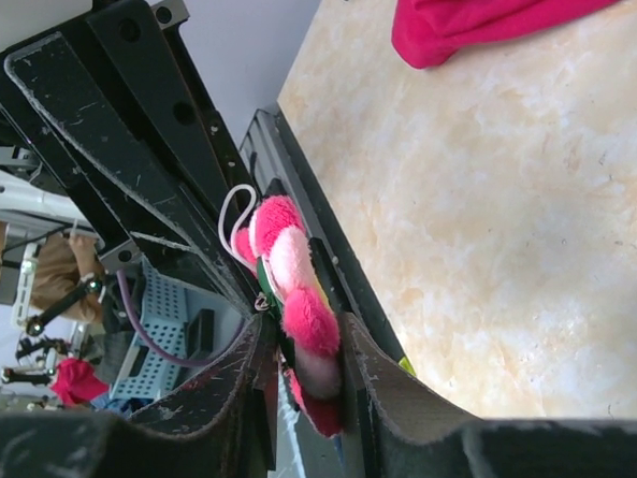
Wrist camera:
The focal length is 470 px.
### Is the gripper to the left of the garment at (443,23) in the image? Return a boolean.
true

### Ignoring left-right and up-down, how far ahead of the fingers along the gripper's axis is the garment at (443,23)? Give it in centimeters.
26.4

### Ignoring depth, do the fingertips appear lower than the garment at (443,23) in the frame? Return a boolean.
true

